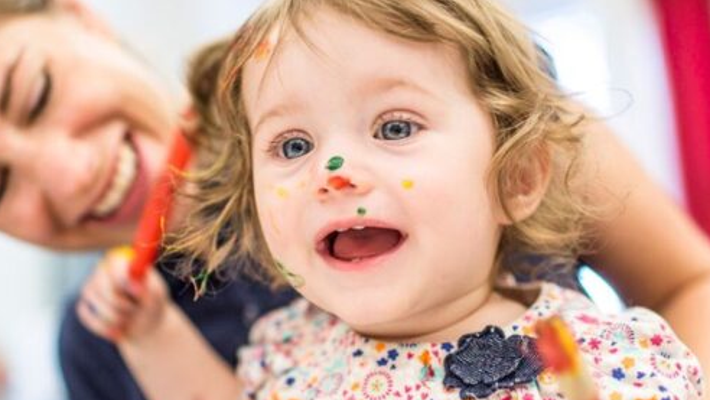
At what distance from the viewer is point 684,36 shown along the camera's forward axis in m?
3.29

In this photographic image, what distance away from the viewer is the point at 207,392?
728mm

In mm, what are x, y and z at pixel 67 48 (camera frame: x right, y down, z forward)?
(-250, -132, 813)

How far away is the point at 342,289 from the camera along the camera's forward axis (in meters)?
0.48

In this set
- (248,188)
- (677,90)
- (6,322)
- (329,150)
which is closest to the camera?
(329,150)

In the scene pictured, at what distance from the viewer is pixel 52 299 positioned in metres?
2.62

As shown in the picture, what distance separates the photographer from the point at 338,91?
48cm

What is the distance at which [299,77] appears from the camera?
1.61 feet

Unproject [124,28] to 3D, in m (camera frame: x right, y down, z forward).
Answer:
(-0.60, -0.45, 2.44)

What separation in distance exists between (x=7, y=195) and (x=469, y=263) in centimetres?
46

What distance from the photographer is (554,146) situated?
0.52 metres

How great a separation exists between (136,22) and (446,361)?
85.8 inches

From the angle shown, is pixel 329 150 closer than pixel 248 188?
Yes

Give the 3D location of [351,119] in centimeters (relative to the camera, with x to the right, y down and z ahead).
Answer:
(0, -4, 48)

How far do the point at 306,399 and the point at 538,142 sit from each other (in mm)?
205

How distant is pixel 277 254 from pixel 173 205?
0.58 feet

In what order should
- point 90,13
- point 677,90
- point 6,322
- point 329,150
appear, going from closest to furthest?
point 329,150
point 90,13
point 6,322
point 677,90

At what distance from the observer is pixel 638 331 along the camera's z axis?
0.50 m

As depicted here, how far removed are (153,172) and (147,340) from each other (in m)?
0.16

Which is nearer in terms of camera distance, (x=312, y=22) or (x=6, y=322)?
(x=312, y=22)

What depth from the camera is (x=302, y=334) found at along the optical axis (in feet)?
2.06

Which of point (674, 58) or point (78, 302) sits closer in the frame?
point (78, 302)

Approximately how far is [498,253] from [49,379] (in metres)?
2.23
